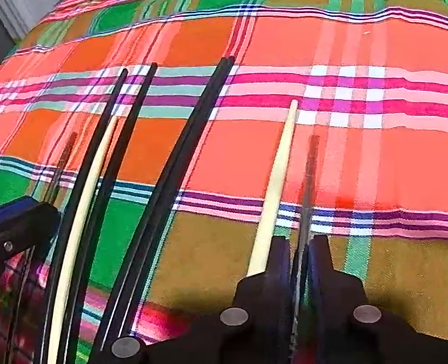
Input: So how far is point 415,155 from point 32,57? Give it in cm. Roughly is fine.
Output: 36 cm
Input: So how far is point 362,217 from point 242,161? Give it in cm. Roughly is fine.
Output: 6 cm
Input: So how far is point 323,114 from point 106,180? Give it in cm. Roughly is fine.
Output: 12 cm
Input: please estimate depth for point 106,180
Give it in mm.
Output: 179 mm
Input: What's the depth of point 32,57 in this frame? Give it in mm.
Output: 311 mm
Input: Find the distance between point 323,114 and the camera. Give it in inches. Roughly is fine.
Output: 6 in
